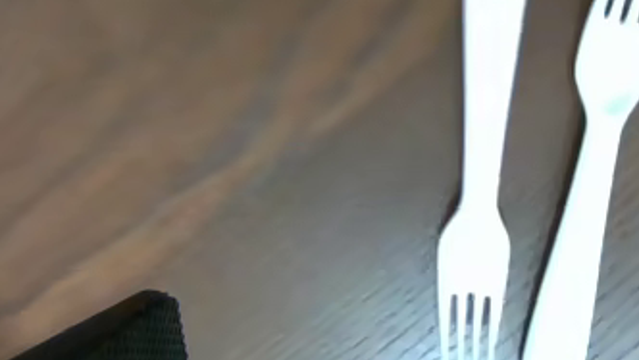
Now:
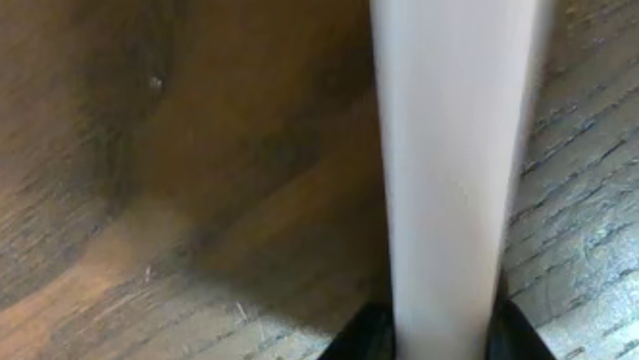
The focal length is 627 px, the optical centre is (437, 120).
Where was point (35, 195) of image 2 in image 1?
[235, 121]
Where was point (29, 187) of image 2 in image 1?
[233, 117]
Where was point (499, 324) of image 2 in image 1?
on the gripper
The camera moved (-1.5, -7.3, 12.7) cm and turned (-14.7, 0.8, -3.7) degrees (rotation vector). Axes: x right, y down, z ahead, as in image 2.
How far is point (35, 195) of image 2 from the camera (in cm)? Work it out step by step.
In image 1: (235, 121)
Lens distortion: small
Corrected for the turn = (235, 121) rotated by (14.7, -0.8, 3.7) degrees = (223, -58)
Shift in y = -58 - 195 = -253 px
Pixels from centre = -58 - 120 = -178 px
Depth = (focal length · move down - pixels from centre · move ahead) / shift = (627 · (-7.3) - (-178) · 12.7) / (-253) = (-4577.1 - (-2260.6)) / (-253) = -2316.5 / (-253) = 9.2 cm
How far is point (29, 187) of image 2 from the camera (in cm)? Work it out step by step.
In image 1: (233, 117)
Lens distortion: small
Corrected for the turn = (233, 117) rotated by (14.7, -0.8, 3.7) degrees = (221, -62)
Shift in y = -62 - 187 = -249 px
Pixels from centre = -62 - 120 = -182 px
Depth = (focal length · move down - pixels from centre · move ahead) / shift = (627 · (-7.3) - (-182) · 12.7) / (-249) = (-4577.1 - (-2311.4)) / (-249) = -2265.7 / (-249) = 9.1 cm
